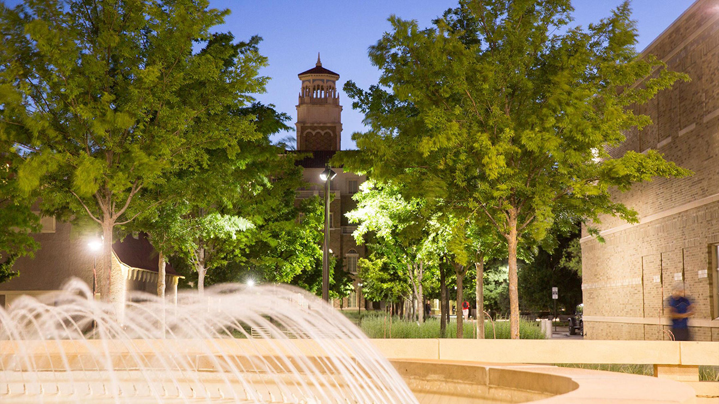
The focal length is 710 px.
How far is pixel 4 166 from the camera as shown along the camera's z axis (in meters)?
23.2

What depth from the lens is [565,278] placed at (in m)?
65.7

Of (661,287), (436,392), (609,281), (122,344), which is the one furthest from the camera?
(609,281)

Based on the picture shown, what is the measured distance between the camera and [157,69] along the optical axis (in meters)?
17.5

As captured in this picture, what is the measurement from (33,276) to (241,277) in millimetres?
16112

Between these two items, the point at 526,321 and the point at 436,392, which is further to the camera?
the point at 526,321

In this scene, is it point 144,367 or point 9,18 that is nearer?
point 144,367

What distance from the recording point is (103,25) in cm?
1802

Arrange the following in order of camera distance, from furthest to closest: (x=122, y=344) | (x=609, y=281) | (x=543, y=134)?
(x=609, y=281) > (x=543, y=134) > (x=122, y=344)

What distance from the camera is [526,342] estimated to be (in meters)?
10.5

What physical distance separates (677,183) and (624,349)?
15.5m

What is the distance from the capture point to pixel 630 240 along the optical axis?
1127 inches

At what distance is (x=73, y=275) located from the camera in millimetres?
34688

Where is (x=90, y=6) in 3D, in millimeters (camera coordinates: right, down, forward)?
(-6952, -5042, 18406)

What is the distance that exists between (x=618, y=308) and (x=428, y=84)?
646 inches

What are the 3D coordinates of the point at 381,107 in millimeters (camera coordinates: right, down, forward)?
(636, -2753, 20734)

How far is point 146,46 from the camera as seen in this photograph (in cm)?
1941

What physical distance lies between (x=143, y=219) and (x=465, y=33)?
12.5 metres

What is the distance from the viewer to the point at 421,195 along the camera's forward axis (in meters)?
18.4

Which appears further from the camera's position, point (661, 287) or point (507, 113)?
point (661, 287)

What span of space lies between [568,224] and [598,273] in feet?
42.3

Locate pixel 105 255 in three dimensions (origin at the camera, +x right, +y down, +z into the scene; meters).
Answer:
(-6.55, 1.39, 18.41)

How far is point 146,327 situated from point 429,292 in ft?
114
